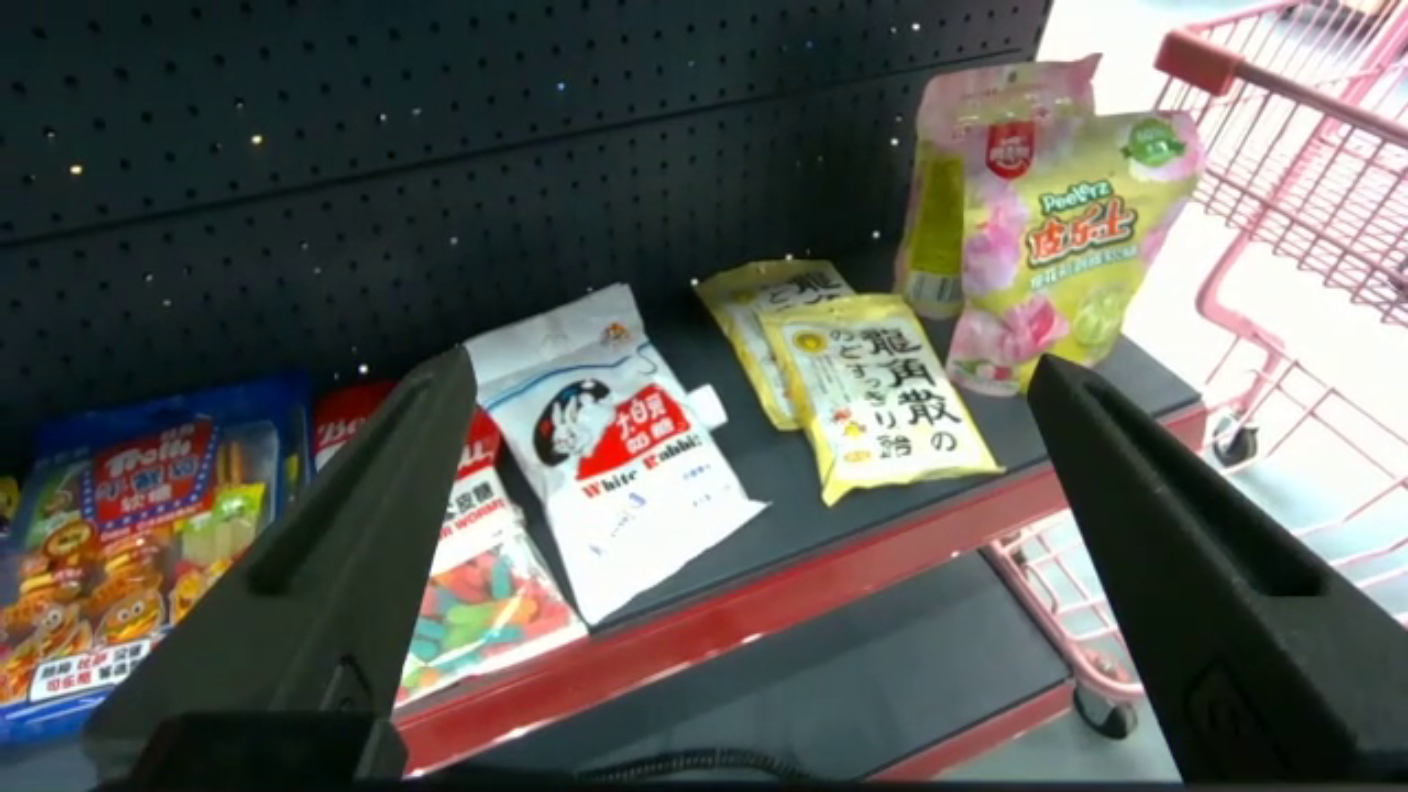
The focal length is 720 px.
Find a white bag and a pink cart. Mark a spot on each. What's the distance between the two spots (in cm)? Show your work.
White bag: at (623, 463), depth ≈ 48.2 cm
Pink cart: at (1288, 84), depth ≈ 49.7 cm
Gap across the image ≈ 53.1 cm
Depth gap = 49.7 - 48.2 = 1.5 cm
Straight-line distance = sqrt(gap across the image^2 + depth gap^2) = sqrt(53.1^2 + 1.5^2) = 53.1 cm
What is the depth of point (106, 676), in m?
0.39
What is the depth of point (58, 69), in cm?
40.0
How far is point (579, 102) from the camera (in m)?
0.52
